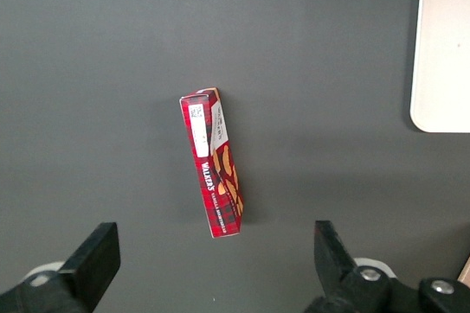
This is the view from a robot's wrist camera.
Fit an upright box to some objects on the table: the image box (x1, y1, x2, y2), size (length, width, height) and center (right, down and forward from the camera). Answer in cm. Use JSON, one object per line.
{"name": "red cookie box", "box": [180, 87, 243, 238], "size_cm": [21.5, 5.0, 10.0], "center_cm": [-2.9, 0.2, 52.4]}

